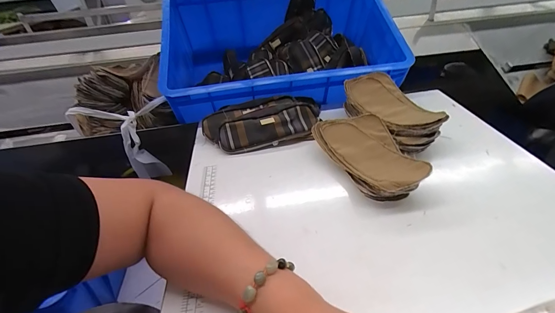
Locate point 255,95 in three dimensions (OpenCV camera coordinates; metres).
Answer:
(-0.045, -0.127, 0.601)

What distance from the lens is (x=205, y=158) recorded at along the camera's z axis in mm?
505

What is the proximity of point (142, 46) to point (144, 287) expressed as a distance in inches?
26.45

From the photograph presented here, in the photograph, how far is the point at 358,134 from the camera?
1.607 feet

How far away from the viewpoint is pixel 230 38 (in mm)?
943

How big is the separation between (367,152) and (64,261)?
397 mm

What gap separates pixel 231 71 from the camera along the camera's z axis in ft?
2.514

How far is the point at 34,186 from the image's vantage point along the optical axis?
24.0 centimetres

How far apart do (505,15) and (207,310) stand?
3.963 feet

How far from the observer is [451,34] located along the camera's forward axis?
0.935m

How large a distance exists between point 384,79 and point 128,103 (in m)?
0.581

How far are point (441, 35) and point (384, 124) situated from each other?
0.668m

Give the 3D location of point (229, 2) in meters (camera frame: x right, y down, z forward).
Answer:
(-0.128, -0.409, 0.773)

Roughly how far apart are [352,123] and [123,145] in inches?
18.28

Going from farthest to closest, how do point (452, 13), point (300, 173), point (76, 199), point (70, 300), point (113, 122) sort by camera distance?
point (452, 13) → point (113, 122) → point (70, 300) → point (300, 173) → point (76, 199)

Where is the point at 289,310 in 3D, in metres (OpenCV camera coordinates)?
(0.009, 0.123, 0.231)

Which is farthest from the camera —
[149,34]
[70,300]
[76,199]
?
[149,34]

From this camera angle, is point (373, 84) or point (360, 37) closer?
point (373, 84)

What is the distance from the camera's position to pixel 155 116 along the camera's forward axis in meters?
0.636

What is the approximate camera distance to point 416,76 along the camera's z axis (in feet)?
3.237

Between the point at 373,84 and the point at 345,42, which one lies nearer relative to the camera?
the point at 373,84

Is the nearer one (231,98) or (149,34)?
(231,98)

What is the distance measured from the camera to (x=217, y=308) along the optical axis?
0.974 ft
